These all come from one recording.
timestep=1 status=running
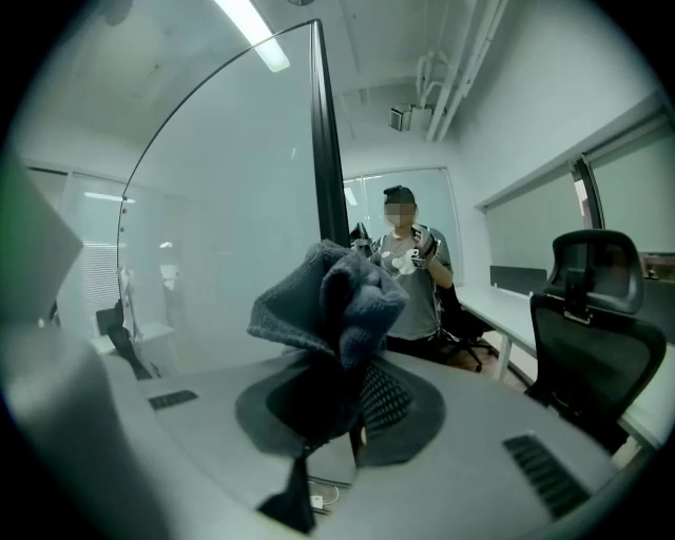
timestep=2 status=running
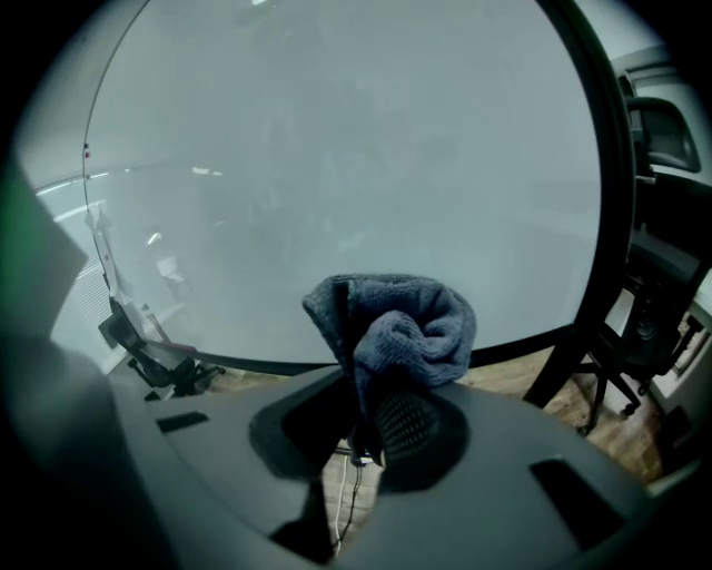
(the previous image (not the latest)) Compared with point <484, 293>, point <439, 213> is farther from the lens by 0.5 m.
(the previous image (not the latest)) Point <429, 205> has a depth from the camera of 1.8 m.
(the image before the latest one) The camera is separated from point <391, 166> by 1.9 m.
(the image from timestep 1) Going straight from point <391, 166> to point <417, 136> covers 0.6 m.
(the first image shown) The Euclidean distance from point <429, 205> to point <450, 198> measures 0.3 m.
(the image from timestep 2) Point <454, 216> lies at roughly 0.3 m from the camera.
